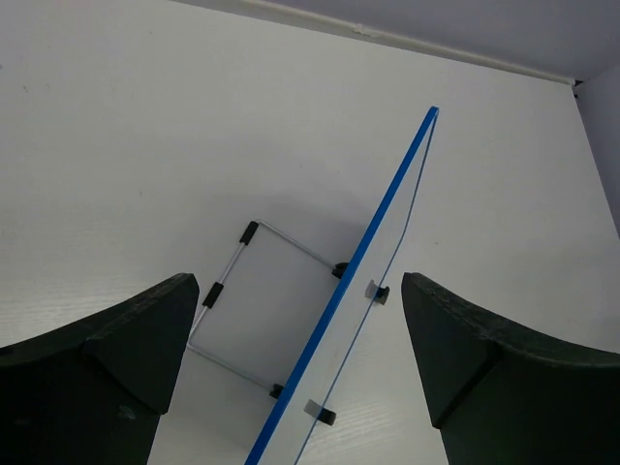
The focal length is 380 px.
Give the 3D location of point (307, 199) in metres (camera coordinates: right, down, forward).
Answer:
(-0.006, -0.046, 0.454)

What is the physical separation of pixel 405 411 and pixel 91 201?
40.3cm

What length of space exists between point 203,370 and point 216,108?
285 mm

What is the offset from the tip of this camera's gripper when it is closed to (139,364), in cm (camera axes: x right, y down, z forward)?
(-4.1, 1.8, -4.8)

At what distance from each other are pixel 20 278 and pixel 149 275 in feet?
0.34

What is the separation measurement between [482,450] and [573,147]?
0.82m

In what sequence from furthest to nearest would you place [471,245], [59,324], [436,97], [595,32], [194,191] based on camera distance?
[595,32] > [436,97] > [471,245] > [194,191] > [59,324]

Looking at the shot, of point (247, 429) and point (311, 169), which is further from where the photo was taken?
point (311, 169)

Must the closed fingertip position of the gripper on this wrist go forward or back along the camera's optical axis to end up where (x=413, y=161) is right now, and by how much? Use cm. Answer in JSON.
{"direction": "forward", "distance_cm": 12.8}

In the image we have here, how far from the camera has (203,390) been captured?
35.6 centimetres

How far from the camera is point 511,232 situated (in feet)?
1.93

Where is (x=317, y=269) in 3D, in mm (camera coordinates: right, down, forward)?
(5, 36, 435)

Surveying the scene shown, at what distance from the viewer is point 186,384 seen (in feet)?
1.16

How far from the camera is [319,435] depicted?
389mm

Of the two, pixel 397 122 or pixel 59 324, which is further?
pixel 397 122

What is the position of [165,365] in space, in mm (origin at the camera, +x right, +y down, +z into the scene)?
(-47, 40, 119)

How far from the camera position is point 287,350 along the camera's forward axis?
1.308 ft

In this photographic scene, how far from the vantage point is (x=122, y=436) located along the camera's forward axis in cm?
9.3

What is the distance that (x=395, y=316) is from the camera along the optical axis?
46.3 centimetres

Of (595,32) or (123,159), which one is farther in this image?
(595,32)

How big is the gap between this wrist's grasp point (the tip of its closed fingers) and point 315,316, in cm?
28.1

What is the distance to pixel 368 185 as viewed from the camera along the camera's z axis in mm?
496

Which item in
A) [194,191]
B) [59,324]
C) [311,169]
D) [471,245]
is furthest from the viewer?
[471,245]

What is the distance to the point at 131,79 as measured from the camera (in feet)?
1.32

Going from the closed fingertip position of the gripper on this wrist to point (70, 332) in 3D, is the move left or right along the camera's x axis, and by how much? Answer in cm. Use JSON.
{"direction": "left", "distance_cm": 5.1}

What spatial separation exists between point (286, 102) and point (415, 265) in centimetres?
26.7

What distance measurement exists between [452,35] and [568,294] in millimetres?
463
